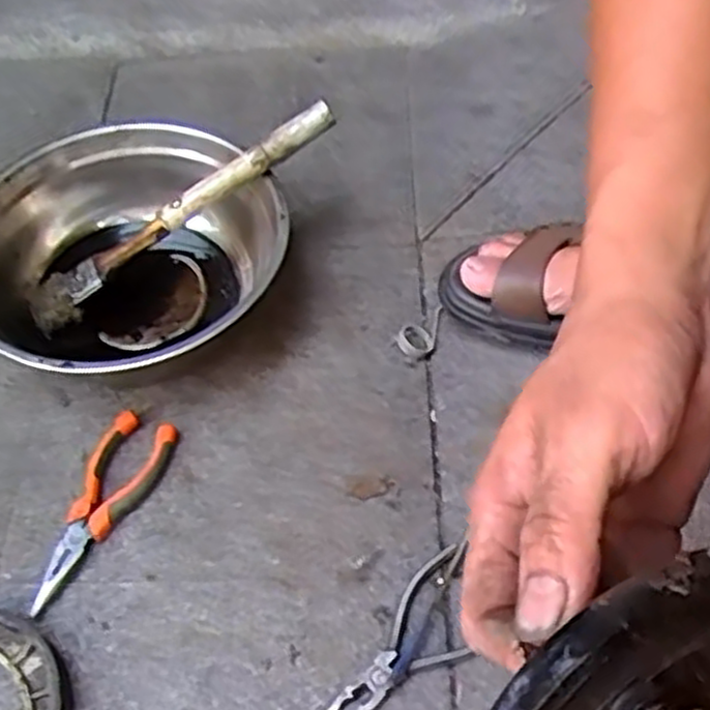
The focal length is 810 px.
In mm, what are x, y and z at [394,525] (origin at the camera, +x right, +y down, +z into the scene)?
(27, 116, 551)

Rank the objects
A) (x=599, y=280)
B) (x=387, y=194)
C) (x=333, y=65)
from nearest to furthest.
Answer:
(x=599, y=280) < (x=387, y=194) < (x=333, y=65)

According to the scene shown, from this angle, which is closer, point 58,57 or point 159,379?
point 159,379

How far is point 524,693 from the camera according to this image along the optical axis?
7.61 inches

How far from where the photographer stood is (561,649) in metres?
0.20

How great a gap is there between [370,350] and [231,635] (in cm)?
24.0

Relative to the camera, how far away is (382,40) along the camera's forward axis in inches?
33.25

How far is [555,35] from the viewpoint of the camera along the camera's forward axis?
0.84 metres

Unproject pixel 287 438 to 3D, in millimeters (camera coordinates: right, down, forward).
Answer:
(-50, 61, 592)

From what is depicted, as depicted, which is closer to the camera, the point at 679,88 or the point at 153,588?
the point at 679,88

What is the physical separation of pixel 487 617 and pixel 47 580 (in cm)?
36.9

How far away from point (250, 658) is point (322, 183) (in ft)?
1.38

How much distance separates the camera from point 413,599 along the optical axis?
51.4 centimetres

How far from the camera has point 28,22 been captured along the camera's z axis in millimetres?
856

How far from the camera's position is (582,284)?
28.8cm

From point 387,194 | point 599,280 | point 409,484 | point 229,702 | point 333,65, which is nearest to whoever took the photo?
point 599,280

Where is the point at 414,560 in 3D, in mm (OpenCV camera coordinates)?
(40, 137, 537)

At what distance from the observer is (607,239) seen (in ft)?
0.95

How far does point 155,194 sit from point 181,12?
24.5cm

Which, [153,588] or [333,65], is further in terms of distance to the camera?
[333,65]

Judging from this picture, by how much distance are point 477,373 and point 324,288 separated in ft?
0.48

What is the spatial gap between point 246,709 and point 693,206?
0.37 m

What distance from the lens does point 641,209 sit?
29.0 centimetres
